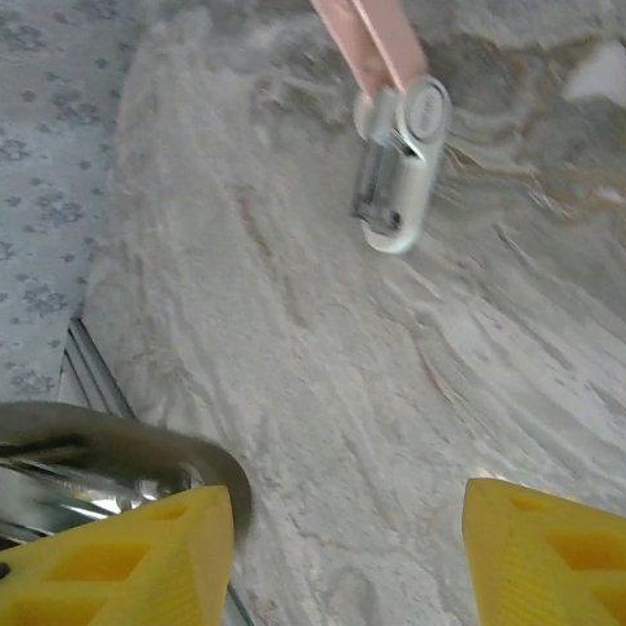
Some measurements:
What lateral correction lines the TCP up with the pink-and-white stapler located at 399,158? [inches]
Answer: right: 0.9
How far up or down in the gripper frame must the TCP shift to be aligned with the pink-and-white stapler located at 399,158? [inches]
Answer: up: 1.6
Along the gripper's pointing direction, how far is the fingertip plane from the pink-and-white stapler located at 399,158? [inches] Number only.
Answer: 5.4
